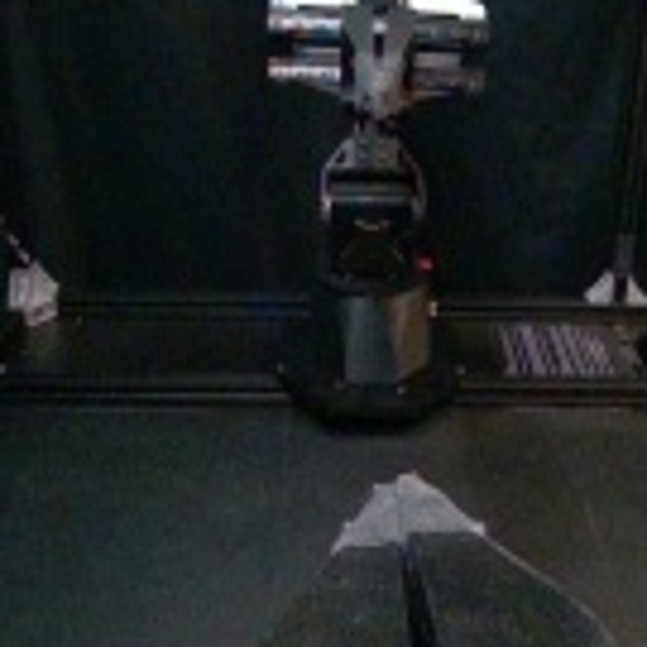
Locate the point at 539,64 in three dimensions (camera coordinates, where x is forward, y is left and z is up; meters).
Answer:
(0.917, -0.263, 0.236)

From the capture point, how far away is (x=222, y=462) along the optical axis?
0.74 meters

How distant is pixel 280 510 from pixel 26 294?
0.47m

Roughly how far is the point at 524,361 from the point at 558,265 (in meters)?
0.15

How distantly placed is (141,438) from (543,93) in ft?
1.86

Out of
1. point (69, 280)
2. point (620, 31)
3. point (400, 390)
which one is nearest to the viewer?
point (400, 390)

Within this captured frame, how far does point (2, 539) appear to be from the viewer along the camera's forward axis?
0.66m

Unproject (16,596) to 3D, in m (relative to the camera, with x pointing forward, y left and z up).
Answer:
(0.604, 0.244, -0.164)

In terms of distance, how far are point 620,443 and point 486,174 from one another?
327 millimetres

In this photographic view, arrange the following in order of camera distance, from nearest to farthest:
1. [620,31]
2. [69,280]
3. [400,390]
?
[400,390], [620,31], [69,280]

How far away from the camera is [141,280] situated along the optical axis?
103.6cm

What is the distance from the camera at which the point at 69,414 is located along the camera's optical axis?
809mm

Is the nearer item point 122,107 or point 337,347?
point 337,347

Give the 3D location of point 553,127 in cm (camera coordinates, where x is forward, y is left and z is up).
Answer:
(93.7, -28.8, 18.4)

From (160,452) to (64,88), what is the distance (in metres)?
0.41

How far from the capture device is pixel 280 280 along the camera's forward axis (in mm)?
1027

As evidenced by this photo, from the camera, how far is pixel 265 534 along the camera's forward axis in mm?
658

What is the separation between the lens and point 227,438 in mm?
771

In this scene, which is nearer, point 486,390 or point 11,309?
point 486,390

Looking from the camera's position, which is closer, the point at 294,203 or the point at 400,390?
the point at 400,390

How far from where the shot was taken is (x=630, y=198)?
935 millimetres

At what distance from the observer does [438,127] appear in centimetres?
94.6

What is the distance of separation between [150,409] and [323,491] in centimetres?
22.2
